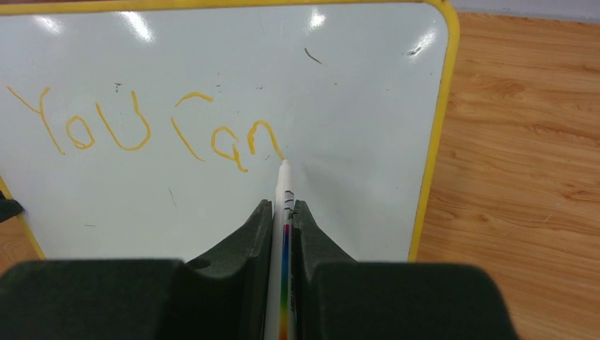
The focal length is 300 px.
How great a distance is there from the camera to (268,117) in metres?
0.198

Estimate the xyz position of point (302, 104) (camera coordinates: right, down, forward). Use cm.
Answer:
(0.3, -4.0, 19.0)

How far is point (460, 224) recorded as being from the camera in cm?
33.6

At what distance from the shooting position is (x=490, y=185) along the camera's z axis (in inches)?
13.78

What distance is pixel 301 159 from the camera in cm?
20.8

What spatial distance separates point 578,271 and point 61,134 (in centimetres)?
48.3

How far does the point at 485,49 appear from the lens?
437 mm

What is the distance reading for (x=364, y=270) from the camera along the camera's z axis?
3.4 cm

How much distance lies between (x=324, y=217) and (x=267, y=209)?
105 mm

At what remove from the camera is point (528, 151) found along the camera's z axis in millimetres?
362

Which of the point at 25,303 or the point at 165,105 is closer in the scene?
the point at 25,303

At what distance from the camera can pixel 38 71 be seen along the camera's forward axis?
206 mm

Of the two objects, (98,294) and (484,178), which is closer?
(98,294)

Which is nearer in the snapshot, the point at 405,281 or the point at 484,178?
the point at 405,281

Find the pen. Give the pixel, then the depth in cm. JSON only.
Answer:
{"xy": [285, 192], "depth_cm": 15.8}

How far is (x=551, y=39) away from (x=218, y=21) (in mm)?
492

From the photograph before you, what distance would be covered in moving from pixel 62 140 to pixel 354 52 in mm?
223

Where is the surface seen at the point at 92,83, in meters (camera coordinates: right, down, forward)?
(-0.139, -0.057, 0.205)

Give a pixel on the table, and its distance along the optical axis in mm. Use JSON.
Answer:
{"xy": [531, 142], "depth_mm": 367}

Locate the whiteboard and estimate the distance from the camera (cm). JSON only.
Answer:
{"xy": [354, 106], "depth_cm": 18.6}
